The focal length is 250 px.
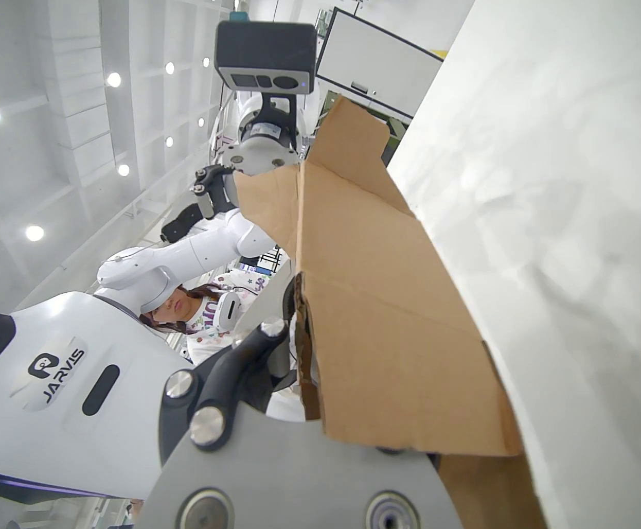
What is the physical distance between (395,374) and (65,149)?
569.7 cm

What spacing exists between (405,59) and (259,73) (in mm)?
1510

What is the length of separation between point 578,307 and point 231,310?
3.150 feet

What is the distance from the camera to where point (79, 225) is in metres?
3.92

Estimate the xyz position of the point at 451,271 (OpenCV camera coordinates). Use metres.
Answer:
(0.164, 0.008, 0.308)

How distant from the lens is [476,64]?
342mm

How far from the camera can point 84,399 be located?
30.2 cm

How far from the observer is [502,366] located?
0.22 meters

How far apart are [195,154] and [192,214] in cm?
707.5

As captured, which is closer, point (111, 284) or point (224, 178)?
point (224, 178)

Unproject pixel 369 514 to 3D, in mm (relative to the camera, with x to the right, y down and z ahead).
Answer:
(9, 48, 46)

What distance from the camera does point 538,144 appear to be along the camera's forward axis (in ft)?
0.74

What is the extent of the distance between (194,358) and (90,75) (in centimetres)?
529.6

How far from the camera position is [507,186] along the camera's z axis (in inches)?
10.00

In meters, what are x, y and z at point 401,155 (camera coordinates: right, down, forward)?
(0.176, -0.240, 0.527)

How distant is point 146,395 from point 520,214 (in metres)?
0.54

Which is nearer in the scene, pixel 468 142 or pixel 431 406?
pixel 431 406

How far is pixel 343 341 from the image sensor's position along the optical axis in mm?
66

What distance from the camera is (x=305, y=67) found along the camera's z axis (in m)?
0.14

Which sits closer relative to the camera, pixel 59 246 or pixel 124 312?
pixel 124 312

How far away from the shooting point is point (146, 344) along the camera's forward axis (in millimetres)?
404

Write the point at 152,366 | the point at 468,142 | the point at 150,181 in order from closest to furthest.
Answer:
the point at 468,142, the point at 152,366, the point at 150,181

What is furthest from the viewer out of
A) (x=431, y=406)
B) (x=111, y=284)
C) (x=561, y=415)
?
(x=111, y=284)
